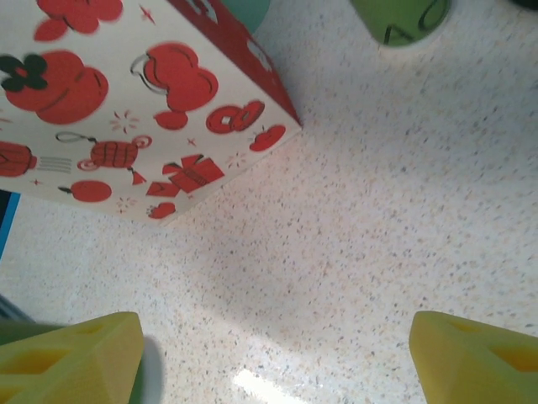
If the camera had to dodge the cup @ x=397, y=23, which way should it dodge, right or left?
left

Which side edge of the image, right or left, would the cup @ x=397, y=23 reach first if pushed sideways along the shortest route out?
right

